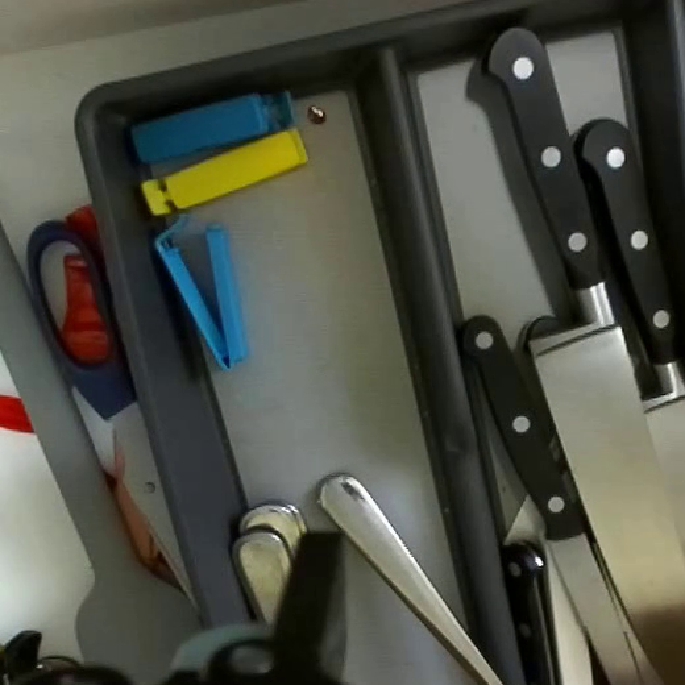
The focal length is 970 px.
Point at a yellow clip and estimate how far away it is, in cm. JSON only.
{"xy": [268, 156], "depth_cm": 37.2}
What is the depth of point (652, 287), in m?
0.39
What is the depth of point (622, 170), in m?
0.38
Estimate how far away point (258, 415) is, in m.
0.41
